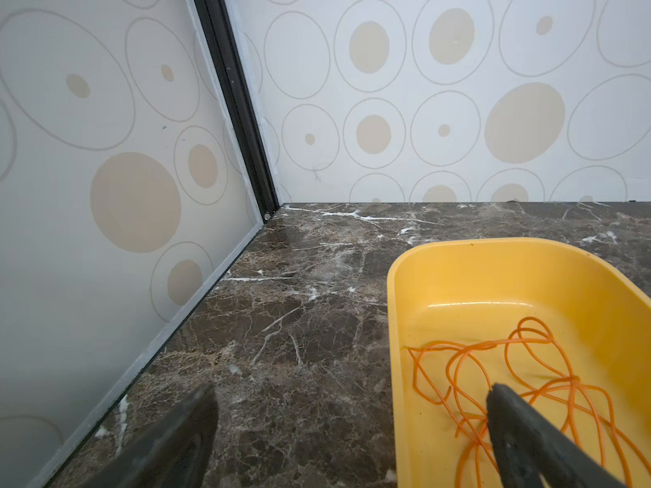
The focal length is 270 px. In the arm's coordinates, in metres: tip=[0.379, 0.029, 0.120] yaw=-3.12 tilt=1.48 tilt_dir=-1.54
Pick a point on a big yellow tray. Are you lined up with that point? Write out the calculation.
Big yellow tray: at (463, 287)
Where the gripper would land if lowered vertically: below the image
Offset right in the image ≈ 0.097 m
Offset up in the image ≈ 0.141 m
Image right, in the arm's axes = (cos(yaw), sin(yaw)) = (cos(-3.12), sin(-3.12)) = (-1.000, -0.022)
Image up, in the arm's axes = (-sin(yaw), cos(yaw)) = (0.022, -1.000)
Move = offset right * image right + offset up * image up = 0.097 * (-1.000, -0.022) + 0.141 * (0.022, -1.000) = (-0.094, -0.143) m
Target = tip + move = (0.379, 0.029) + (-0.094, -0.143) = (0.285, -0.114) m
Length of the move = sqrt((-0.094)^2 + (-0.143)^2) = 0.171 m
Lined up (within 0.02 m)? 0.171 >= 0.02, so no
